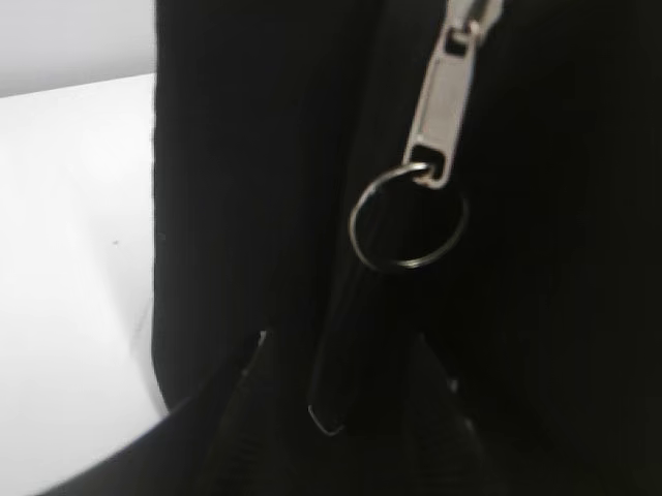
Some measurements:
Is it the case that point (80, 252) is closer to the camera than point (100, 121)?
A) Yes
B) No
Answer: A
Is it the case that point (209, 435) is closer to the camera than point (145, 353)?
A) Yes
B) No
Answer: A
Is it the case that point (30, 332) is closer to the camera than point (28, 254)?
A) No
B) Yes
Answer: B
